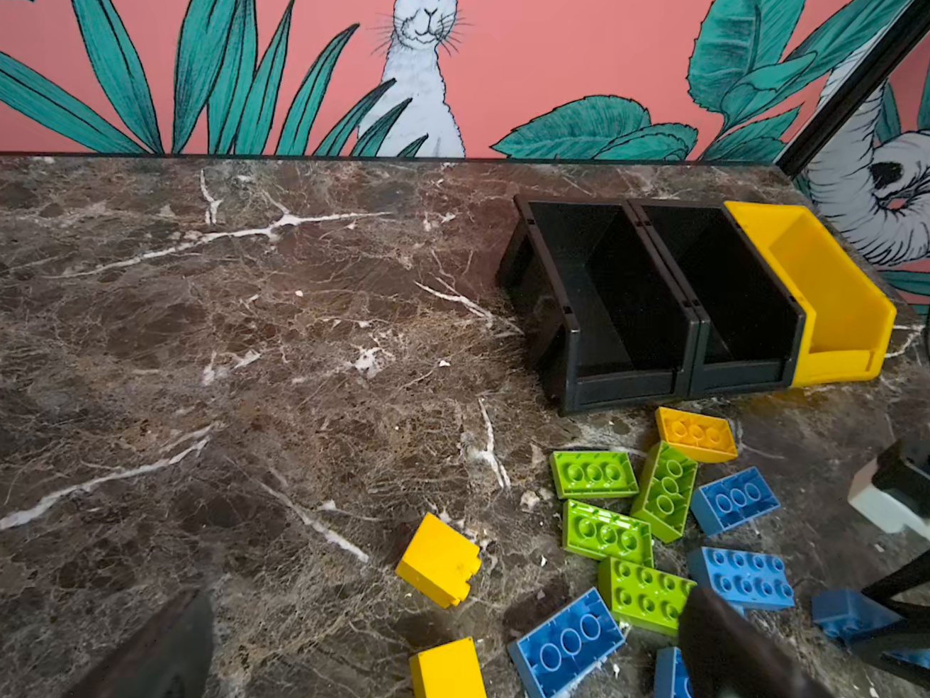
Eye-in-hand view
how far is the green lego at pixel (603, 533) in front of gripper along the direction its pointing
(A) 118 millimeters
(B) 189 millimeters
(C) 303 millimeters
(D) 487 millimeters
(B) 189 millimeters

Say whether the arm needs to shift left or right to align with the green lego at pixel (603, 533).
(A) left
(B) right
(B) right

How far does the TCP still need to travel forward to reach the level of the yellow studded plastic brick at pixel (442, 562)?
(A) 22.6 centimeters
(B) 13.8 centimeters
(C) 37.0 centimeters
(B) 13.8 centimeters

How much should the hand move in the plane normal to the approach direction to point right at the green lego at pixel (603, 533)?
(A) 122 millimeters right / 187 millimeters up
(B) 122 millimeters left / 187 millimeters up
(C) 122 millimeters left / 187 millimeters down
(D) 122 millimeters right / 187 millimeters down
(D) 122 millimeters right / 187 millimeters down

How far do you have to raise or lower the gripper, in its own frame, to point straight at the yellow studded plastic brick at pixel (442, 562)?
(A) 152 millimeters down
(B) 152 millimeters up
(A) 152 millimeters down

